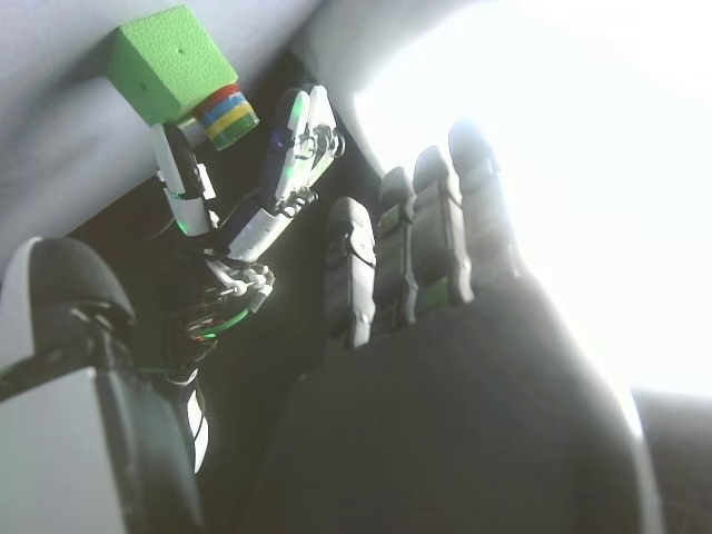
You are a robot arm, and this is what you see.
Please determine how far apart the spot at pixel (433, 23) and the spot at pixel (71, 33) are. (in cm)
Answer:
They're about 39.7 centimetres apart.
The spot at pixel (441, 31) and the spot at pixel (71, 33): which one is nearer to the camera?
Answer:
The spot at pixel (71, 33) sits closer.
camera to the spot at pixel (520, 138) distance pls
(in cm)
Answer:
I'd estimate 53.5 centimetres.
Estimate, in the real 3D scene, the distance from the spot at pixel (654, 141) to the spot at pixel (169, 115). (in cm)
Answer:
Estimated: 53.7 centimetres.
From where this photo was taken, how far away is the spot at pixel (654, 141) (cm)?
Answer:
45.6 centimetres.
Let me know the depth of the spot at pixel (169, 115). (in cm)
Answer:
That's 26.6 centimetres.
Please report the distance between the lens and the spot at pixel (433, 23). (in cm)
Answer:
The spot at pixel (433, 23) sits about 46.0 centimetres away.
